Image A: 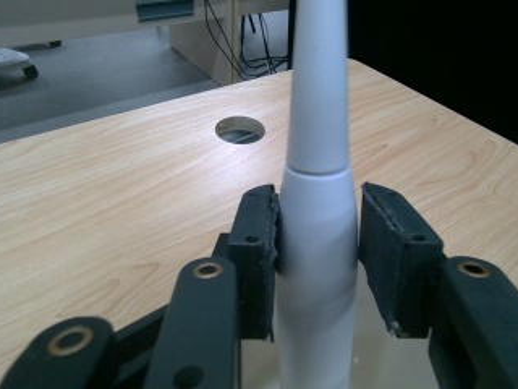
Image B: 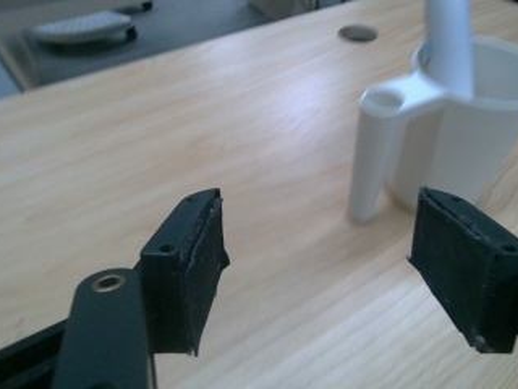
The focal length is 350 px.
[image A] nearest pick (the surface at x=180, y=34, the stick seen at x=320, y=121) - The stick seen at x=320, y=121.
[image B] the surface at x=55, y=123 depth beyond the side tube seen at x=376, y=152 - 15.5 centimetres.
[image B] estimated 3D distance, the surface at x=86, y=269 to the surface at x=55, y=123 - 17.4 centimetres.
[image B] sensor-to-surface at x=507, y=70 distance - 20.5 centimetres.
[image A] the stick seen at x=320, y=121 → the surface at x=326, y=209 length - 2.2 centimetres.
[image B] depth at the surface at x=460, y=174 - 20.5 centimetres.
